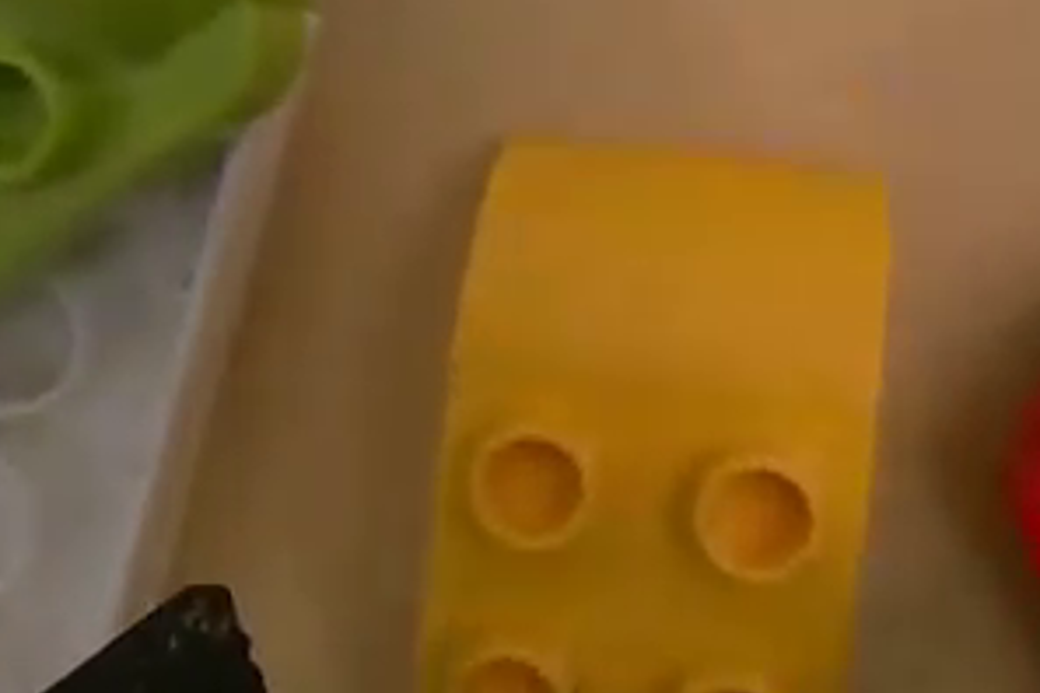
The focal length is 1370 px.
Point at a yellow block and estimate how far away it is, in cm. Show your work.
Location: (667, 341)
Opposite edges: (438, 502), (859, 550)
Size in the image = sqrt((859 - 438)^2 + (550 - 502)^2) = 424 px
Real size ≈ 3.1 cm
Distance = focal length * real size / size in the image = 1370 * 3.1 / 424 = 10.0 cm
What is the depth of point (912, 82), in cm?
11.8
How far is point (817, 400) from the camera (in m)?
0.099
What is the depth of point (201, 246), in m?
0.109
